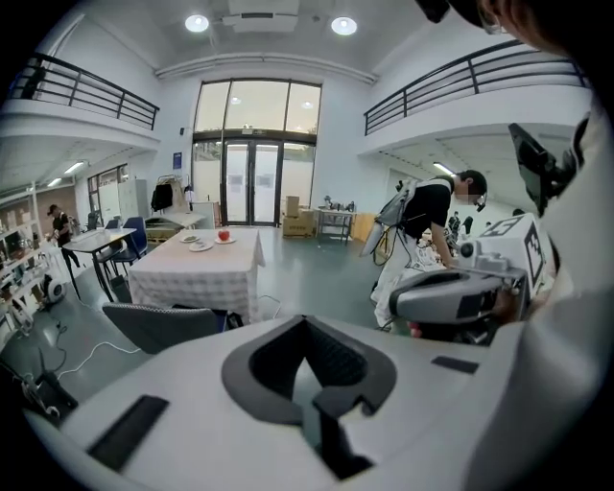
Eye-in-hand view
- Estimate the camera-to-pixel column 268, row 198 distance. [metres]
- 3.89 m.
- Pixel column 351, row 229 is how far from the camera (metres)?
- 3.66 m.
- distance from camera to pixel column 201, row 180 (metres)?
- 3.34 m.
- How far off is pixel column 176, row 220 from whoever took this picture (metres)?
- 2.44 m.
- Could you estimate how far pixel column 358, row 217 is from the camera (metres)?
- 3.89 m.
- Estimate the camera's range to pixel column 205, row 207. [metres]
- 3.22 m.
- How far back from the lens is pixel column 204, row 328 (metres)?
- 0.43 m.
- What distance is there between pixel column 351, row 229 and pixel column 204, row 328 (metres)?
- 3.67 m.
